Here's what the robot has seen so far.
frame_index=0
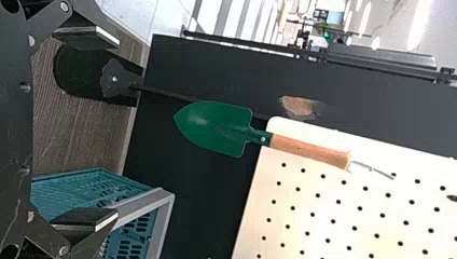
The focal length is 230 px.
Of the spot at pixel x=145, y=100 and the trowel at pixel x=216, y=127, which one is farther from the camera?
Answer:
The spot at pixel x=145, y=100.
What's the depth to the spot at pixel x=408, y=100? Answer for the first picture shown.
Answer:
~13.5 inches.
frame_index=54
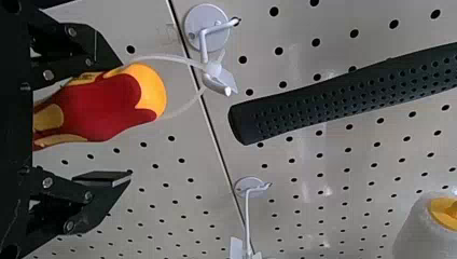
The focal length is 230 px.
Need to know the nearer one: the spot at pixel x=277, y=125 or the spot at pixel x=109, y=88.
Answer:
The spot at pixel x=109, y=88.
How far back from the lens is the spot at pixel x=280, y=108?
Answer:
~4.8 inches.
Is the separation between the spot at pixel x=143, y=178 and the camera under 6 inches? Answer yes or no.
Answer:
No.
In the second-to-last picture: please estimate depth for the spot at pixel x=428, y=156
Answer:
~12.3 inches.
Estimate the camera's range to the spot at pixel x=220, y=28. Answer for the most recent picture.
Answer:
~6.7 inches.
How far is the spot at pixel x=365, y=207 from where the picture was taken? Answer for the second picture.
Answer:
~11.6 inches.
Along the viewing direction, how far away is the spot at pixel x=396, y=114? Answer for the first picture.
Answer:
~13.6 inches.
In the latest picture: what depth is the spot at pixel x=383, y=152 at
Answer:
~9.6 inches.
